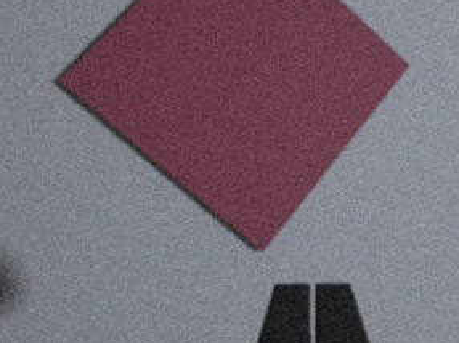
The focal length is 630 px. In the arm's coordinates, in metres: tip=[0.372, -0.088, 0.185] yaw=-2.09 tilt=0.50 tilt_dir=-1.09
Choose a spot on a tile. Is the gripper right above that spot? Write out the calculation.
Tile: at (239, 76)
Where the gripper would land: (231, 250)
Offset right in the picture: about 0.002 m
Offset up in the picture: about 0.059 m
Picture right, in the arm's axes = (cos(yaw), sin(yaw)) = (cos(-2.09), sin(-2.09)) = (-0.496, -0.868)
Picture up, in the arm's axes = (-sin(yaw), cos(yaw)) = (0.868, -0.496)
Move = offset right * picture right + offset up * picture up = 0.002 * (-0.496, -0.868) + 0.059 * (0.868, -0.496) = (0.050, -0.031) m
Target = tip + move = (0.372, -0.088) + (0.050, -0.031) = (0.422, -0.119) m
Distance to move = sqrt(0.050^2 + (-0.031)^2) = 0.059 m
Lined up (within 0.02 m)? 0.059 >= 0.02, so no
